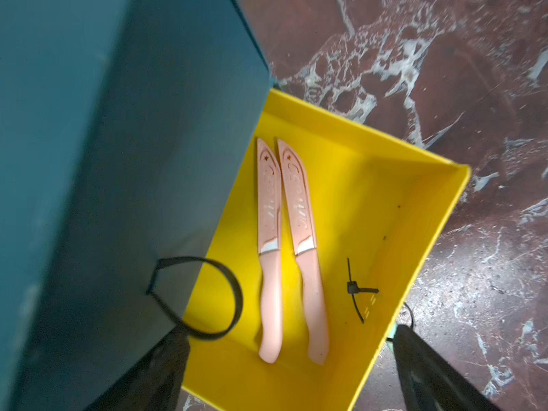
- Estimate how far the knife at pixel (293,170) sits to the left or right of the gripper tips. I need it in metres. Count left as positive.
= -0.004
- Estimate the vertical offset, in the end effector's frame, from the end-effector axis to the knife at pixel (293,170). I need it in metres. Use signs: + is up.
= 0.028
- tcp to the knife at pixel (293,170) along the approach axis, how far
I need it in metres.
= 0.114
